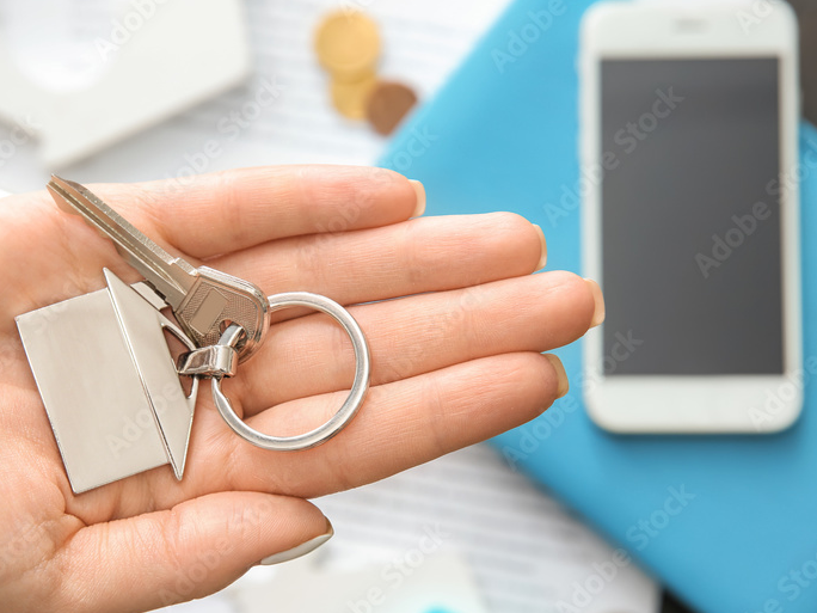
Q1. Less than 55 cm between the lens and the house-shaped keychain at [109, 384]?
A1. Yep

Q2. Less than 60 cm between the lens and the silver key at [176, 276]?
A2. Yep

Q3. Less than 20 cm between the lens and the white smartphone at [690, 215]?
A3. Nope

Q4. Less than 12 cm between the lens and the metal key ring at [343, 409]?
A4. Nope

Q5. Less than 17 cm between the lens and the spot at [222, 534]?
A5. Nope

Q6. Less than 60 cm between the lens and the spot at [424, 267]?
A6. Yep

